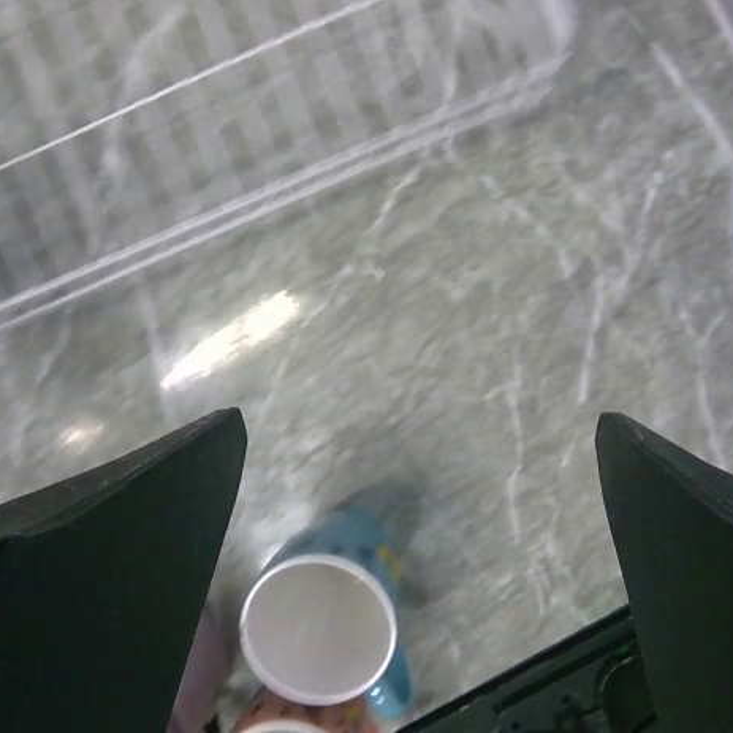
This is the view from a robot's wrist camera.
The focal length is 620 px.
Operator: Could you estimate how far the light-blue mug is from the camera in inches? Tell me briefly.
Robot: The camera sees the light-blue mug at a depth of 14.5 in.
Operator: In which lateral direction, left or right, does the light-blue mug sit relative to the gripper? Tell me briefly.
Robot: The light-blue mug lies to the gripper's left.
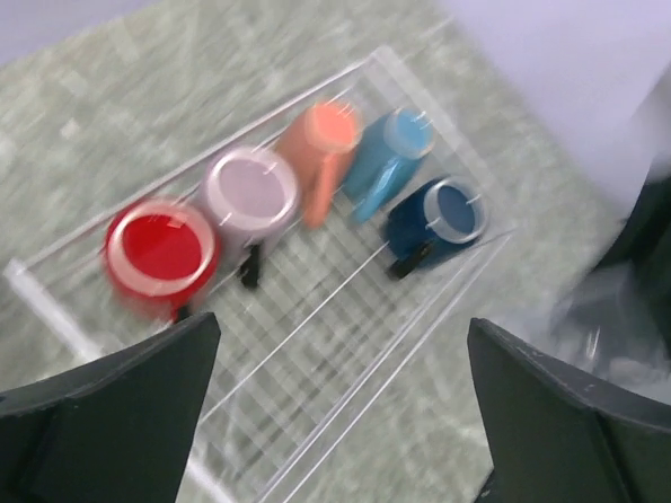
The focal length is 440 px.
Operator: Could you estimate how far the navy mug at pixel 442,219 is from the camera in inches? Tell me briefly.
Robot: The camera sees the navy mug at pixel 442,219 at a depth of 18.0 in.
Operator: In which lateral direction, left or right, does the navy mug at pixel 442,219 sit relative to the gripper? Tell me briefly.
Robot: The navy mug at pixel 442,219 lies to the gripper's right.
